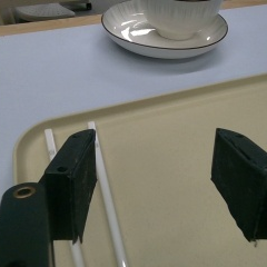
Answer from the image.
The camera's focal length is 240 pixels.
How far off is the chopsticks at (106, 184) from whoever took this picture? 0.190 metres
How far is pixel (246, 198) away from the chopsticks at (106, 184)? 0.127 metres
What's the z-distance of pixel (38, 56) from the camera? 0.331 metres
